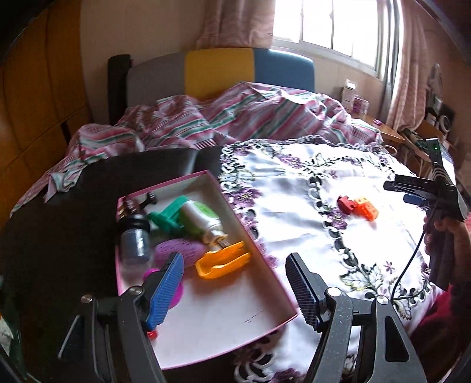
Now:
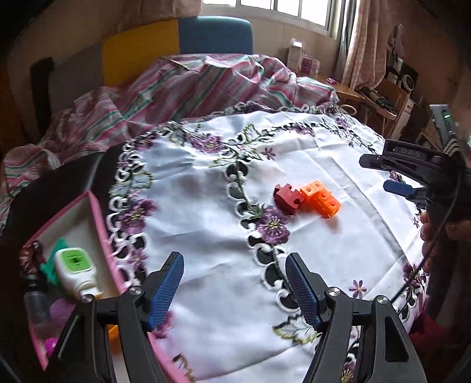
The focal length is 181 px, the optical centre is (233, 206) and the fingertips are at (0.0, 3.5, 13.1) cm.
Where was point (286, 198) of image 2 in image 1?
[345, 203]
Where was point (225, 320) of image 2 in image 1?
[310, 266]
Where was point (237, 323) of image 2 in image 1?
[318, 269]
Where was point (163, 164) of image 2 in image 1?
[261, 168]
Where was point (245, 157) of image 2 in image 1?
[319, 174]
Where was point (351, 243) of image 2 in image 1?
[384, 238]
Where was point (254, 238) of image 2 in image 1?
[327, 222]
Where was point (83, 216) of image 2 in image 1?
[195, 188]
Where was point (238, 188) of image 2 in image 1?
[316, 192]
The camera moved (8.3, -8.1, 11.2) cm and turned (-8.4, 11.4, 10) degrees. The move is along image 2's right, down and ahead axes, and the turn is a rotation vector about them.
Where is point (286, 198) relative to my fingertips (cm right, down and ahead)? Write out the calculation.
Same point in image 1: (345, 203)
Lens distortion: too large to triangulate
Estimated depth ≈ 24.8 cm
Right of the camera = (x - centre x) · depth / focal length = (286 - 233) · 24.8 / 181 = 7.3 cm
Down from the camera = (y - centre y) · depth / focal length = (198 - 206) · 24.8 / 181 = -1.1 cm
Offset = (right, down, depth) - fingertips = (7.3, -1.1, 24.8) - (0.0, 3.5, 13.1) = (7.3, -4.6, 11.7) cm
Between the fingers? no
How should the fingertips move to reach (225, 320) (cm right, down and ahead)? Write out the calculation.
Same point in image 1: (310, 266)
Lens distortion: too large to triangulate
Estimated depth ≈ 15.9 cm
Right of the camera ≈ -0.9 cm
Down from the camera ≈ 11.7 cm
Offset = (right, down, depth) - fingertips = (-0.9, 11.7, 15.9) - (0.0, 3.5, 13.1) = (-0.9, 8.2, 2.8) cm
Between the fingers? no
